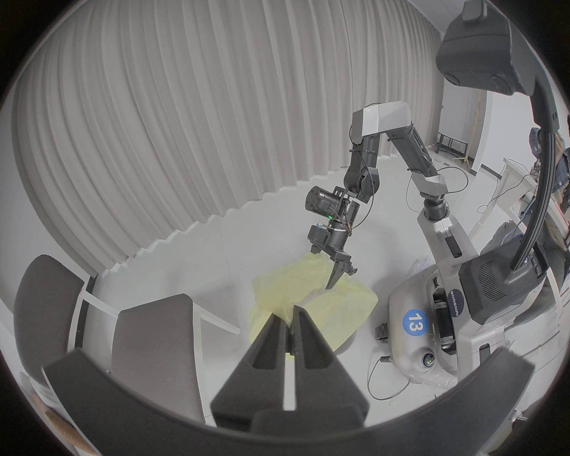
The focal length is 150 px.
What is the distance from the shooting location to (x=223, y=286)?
34.71 inches

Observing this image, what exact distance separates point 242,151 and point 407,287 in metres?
1.366

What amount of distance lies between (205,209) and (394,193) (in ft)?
6.022

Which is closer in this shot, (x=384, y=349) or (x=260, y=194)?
(x=384, y=349)

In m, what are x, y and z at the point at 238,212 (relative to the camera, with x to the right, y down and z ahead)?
(-0.450, -0.141, 1.413)

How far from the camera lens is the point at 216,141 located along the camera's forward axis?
3.316 ft

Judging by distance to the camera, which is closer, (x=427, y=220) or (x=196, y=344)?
(x=196, y=344)

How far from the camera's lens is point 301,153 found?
136.3cm

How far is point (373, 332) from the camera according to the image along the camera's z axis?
22.78 inches

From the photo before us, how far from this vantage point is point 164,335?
295 mm

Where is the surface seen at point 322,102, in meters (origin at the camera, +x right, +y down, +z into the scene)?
(0.324, -1.099, 1.097)

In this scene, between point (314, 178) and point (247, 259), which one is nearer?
point (247, 259)

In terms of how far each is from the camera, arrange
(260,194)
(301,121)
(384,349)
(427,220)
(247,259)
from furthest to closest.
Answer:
(260,194) > (301,121) > (247,259) > (384,349) > (427,220)

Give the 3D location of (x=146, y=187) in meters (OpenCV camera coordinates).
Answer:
(-1.137, -0.324, 0.961)

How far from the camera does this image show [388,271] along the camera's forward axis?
2.592ft

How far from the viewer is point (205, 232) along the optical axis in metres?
1.283

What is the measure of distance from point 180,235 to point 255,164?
0.978m

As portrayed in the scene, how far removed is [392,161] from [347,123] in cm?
103.4

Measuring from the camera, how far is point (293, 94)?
1001 millimetres

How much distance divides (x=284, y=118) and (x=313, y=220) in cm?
86.6

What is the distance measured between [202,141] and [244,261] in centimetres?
96.5

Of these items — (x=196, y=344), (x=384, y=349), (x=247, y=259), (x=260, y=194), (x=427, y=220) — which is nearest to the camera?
(x=196, y=344)

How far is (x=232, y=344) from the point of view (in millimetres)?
629
